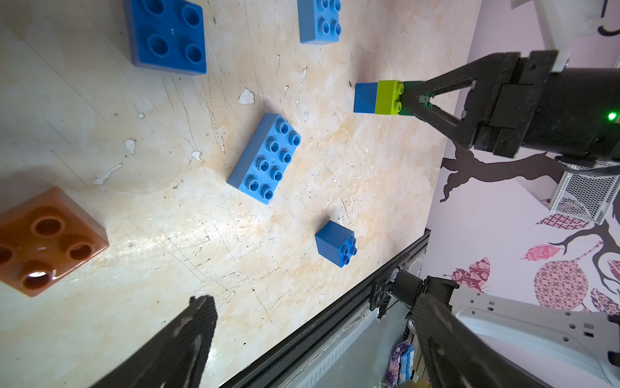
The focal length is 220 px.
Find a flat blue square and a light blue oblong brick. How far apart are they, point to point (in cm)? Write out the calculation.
Flat blue square: pixel (168, 33), depth ≈ 10.8 cm
Light blue oblong brick: pixel (265, 157), depth ≈ 16.8 cm
Difference across the image ≈ 6.2 cm
Depth difference = 16.8 - 10.8 = 6.0 cm
Total distance = √(difference across the image² + depth difference²) = √(6.2² + 6.0²) = 8.6 cm
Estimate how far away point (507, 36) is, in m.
0.579
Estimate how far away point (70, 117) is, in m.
0.104
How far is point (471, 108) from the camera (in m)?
0.179
